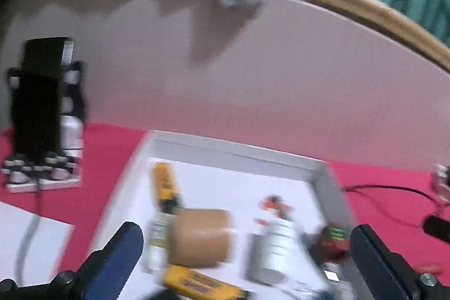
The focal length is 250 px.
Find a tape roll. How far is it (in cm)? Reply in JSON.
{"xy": [203, 234], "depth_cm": 19.9}
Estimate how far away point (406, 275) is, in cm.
6.7
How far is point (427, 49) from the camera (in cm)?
38.2
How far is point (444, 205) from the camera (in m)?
0.428
